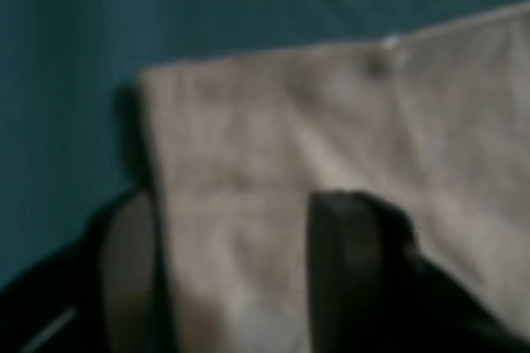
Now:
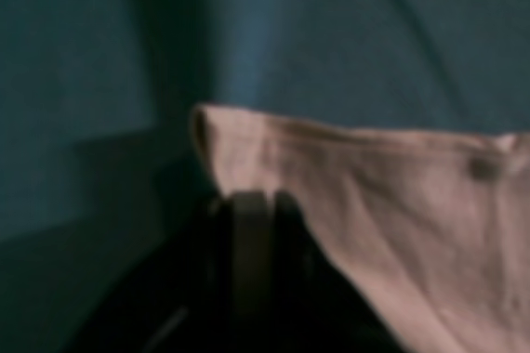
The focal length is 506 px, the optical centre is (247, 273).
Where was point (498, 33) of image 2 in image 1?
out of view
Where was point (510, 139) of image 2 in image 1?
[393, 41]
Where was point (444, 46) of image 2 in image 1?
out of view
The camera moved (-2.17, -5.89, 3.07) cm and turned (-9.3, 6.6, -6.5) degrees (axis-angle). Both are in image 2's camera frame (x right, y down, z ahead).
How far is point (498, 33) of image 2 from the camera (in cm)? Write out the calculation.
Same point in image 1: out of view, so can't triangulate
Estimated depth: about 10.9 cm
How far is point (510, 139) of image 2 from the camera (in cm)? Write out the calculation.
Same point in image 1: (393, 41)
Lens distortion: small
Corrected for the turn = (393, 41) rotated by (9.3, -6.6, 6.5) degrees = (373, -41)
Parallax in y = -41 - 139 = -180 px
Pixels from centre = -41 - 273 = -314 px
Depth = (focal length * move down - pixels from centre * move ahead) / parallax = (506 * (-5.89) - (-314) * 3.07) / (-180) = (-2980.34 - (-963.98)) / (-180) = -2016.36 / (-180) = 11.2 cm
